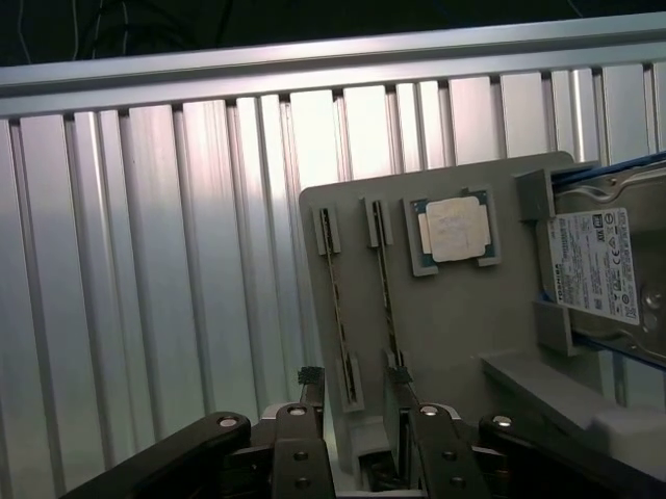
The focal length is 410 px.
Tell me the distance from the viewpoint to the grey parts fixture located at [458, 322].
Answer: About 30.2 cm.
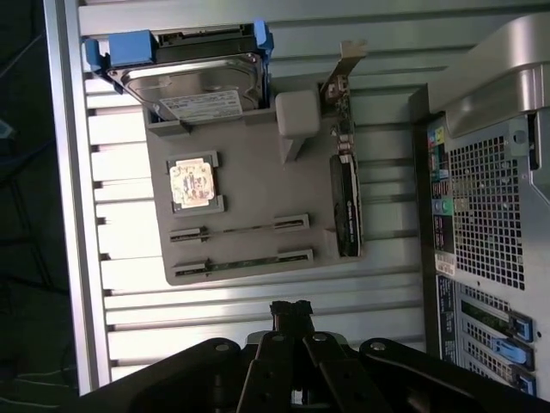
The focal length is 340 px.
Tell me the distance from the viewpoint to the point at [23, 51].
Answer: About 119.5 cm.
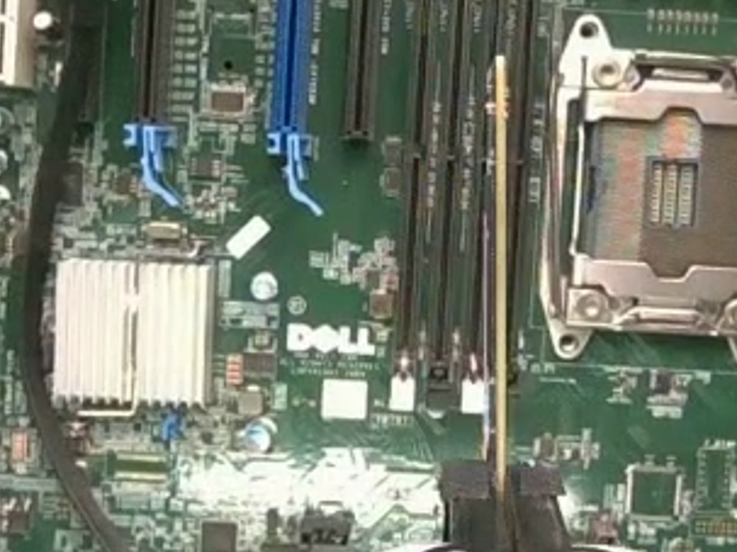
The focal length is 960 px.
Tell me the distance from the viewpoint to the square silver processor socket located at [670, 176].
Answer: About 28.1 cm.
